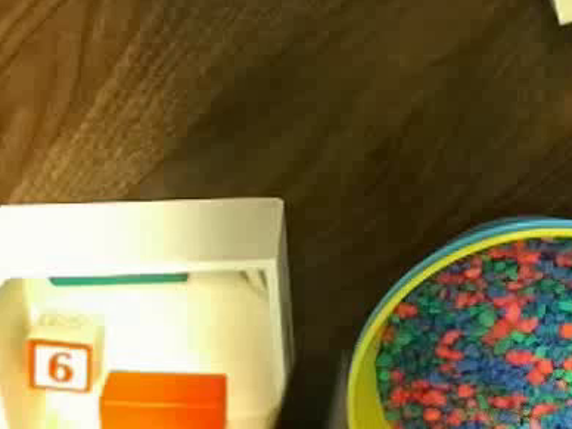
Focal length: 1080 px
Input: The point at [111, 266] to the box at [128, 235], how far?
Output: 0.026 meters
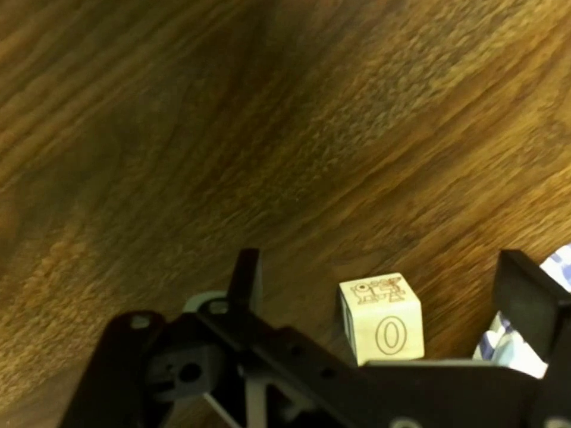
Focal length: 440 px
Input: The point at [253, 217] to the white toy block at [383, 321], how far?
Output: 0.073 meters
